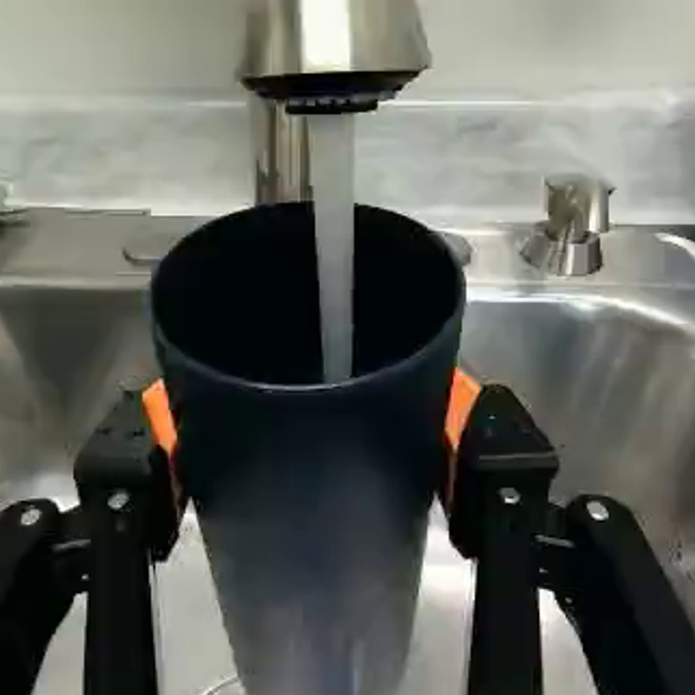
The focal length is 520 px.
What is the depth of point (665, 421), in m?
0.32
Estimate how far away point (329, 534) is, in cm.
11.6
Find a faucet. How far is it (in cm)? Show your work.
Position in the image: (564, 242)
Edge pixels: (557, 275), (575, 173)
Size in pixels = sqrt((575 - 557)**2 + (275 - 173)**2) = 104 px
Actual size ~ 6.9 cm
Depth = focal length * actual size / size in pixels = 520 * 6.9 / 104 = 34.5 cm
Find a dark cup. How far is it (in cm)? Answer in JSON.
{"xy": [311, 475], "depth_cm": 10.5}
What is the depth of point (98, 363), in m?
0.39
